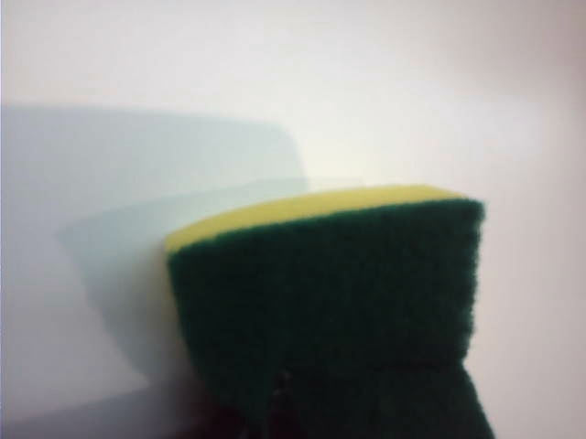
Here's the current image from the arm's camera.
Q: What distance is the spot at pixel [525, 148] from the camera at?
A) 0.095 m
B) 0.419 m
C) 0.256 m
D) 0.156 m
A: D
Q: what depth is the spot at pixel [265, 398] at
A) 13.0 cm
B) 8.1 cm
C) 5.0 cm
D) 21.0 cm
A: B
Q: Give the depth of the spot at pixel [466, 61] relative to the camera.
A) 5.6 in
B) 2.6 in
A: A
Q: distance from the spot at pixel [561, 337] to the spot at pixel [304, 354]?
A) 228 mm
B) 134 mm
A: B
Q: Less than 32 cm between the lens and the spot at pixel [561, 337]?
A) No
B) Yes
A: B
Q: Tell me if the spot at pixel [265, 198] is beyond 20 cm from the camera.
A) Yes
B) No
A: B
